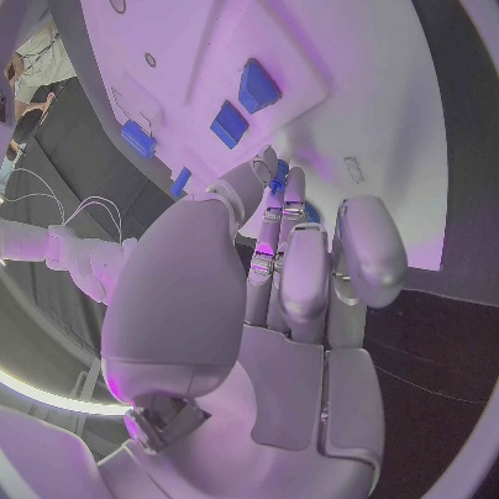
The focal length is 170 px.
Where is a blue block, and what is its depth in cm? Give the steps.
Position in the image: (257, 90)
Edge pixels: (243, 73), (267, 106)
Span in the image = sqrt((267 - 243)**2 + (106 - 73)**2) = 41 px
Physical span ~ 1.9 cm
Depth = focal length * physical span / span in the image = 170 * 1.9 / 41 = 7.9 cm
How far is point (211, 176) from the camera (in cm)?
22.8
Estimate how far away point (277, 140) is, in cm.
11.7
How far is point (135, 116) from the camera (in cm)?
18.6
